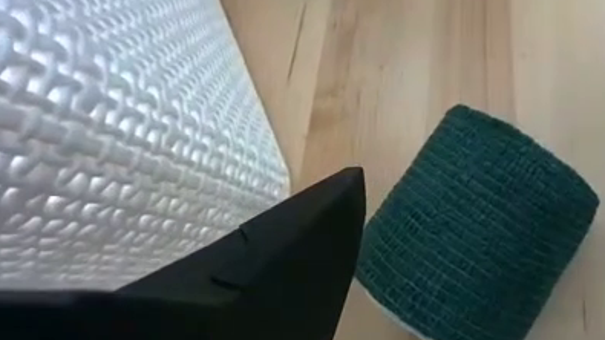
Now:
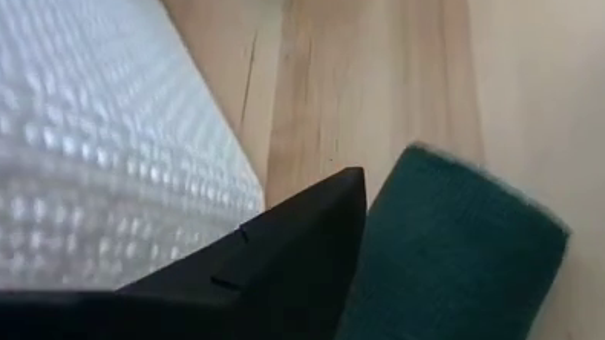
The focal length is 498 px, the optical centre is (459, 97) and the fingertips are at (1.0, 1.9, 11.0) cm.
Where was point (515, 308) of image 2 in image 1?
[537, 276]
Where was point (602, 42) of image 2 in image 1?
out of view
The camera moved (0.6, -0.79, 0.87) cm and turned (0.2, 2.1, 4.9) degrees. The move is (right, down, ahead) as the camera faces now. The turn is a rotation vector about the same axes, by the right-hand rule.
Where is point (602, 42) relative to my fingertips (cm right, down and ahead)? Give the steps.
Match in image 1: out of view, so can't triangulate
Depth by eye ≈ 17.0 cm
Right of the camera = (x - centre x) * depth / focal length = (602 - 459) * 17.0 / 498 = 4.9 cm
Down from the camera = (y - centre y) * depth / focal length = (42 - 97) * 17.0 / 498 = -1.9 cm
Offset = (right, down, depth) - fingertips = (4.9, -1.9, 17.0) - (1.0, 1.9, 11.0) = (3.9, -3.8, 6.0) cm
Between the fingers? no
